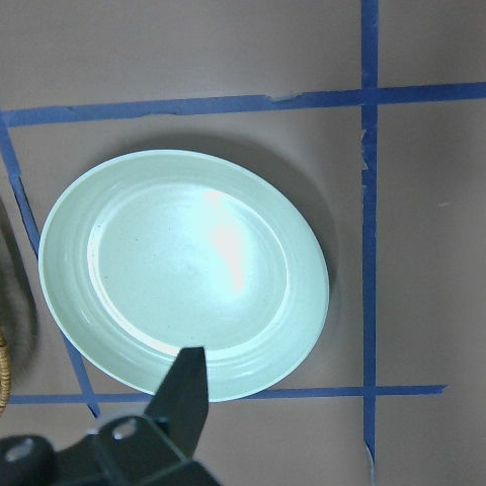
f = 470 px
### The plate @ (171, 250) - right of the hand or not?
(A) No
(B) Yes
A

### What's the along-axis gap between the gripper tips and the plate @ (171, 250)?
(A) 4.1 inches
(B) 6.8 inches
B

